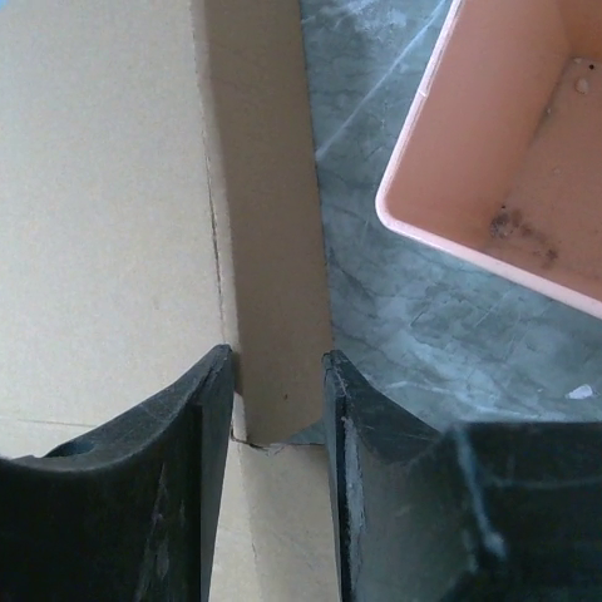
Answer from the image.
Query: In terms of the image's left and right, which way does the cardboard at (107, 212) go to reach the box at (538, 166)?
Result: Right
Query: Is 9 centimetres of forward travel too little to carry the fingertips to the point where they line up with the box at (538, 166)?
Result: No
